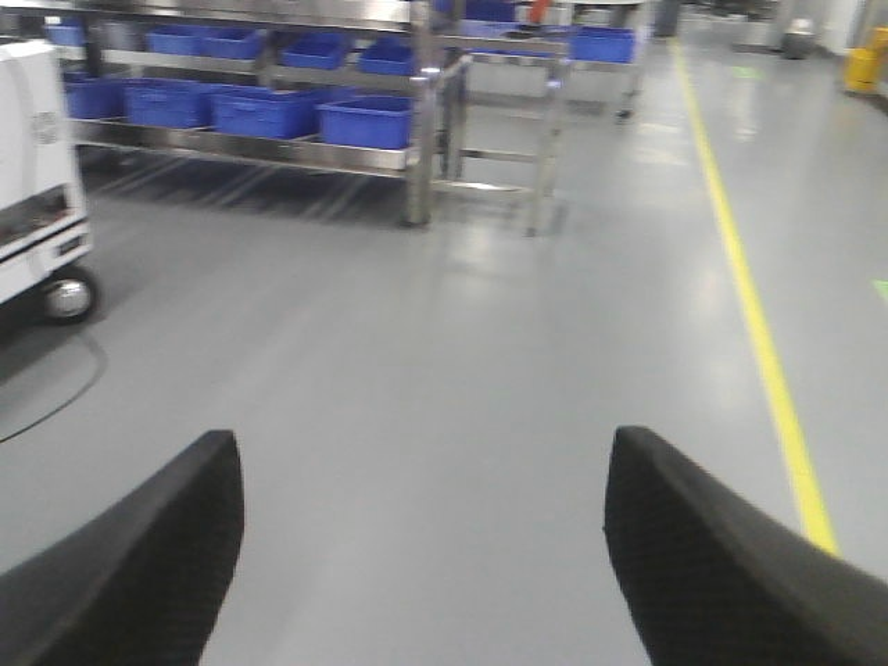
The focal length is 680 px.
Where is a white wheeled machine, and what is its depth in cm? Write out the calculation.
Location: (35, 179)
Endpoints: (49, 45), (49, 321)
Size in pixels = 321 - 45 = 276 px
Real size ~ 78.3 cm
Depth = focal length * real size / size in pixels = 680 * 78.3 / 276 = 192.9 cm
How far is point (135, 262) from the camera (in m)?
2.489
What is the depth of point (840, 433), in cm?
174.3
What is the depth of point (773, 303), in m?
2.371
